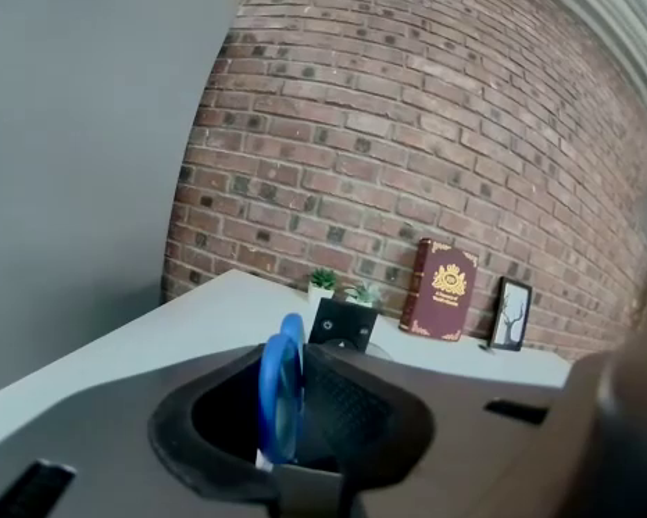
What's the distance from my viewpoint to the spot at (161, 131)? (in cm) 32.0 centimeters.
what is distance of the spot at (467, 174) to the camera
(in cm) 50.1 centimeters.
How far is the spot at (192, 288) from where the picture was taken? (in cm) Around 57.0 centimeters.
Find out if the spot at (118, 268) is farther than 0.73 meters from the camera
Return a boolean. False
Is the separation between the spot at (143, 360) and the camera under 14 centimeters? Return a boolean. False
